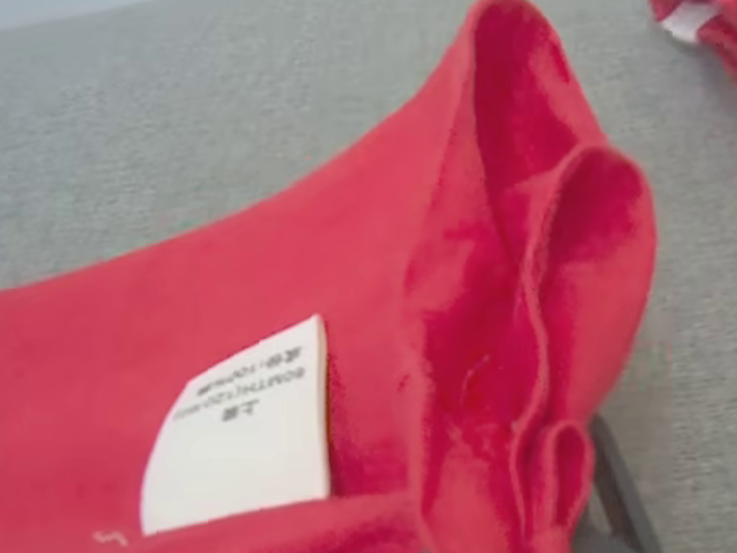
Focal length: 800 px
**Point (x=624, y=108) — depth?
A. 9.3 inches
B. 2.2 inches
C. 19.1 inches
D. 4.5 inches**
A

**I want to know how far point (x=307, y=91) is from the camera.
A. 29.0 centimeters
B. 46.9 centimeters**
A

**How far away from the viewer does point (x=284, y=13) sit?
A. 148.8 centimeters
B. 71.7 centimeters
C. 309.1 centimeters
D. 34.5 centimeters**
D

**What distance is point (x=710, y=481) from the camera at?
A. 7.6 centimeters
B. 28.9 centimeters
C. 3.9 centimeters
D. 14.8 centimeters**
D

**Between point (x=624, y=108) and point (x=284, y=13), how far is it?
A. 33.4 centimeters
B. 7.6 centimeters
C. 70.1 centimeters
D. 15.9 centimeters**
D

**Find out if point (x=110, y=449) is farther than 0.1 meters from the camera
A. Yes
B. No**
A

